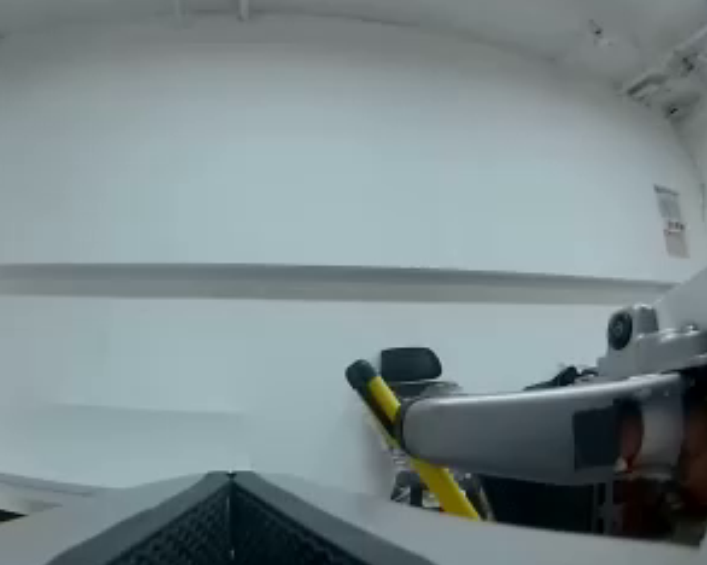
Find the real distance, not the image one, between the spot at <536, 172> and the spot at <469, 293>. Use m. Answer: 0.87 m
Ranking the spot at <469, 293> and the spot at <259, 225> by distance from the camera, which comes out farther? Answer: the spot at <469, 293>
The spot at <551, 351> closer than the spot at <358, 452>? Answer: no
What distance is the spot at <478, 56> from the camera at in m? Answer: 2.28 m
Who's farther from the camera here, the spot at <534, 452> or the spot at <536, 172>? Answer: the spot at <536, 172>
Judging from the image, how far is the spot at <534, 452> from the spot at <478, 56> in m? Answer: 2.76 m
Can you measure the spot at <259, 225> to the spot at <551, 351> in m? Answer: 1.79 m
